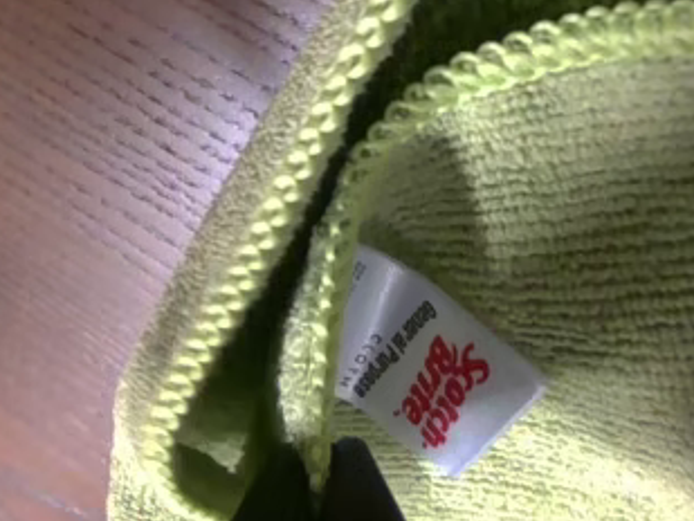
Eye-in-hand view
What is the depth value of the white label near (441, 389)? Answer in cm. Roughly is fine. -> ~11 cm.
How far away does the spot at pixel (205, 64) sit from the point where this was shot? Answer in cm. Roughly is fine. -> ~11 cm.
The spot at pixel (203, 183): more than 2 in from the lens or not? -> Yes.
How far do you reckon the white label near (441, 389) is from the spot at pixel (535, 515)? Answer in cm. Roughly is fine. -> ~3 cm.
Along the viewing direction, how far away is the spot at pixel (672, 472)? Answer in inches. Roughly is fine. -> ~4 in.
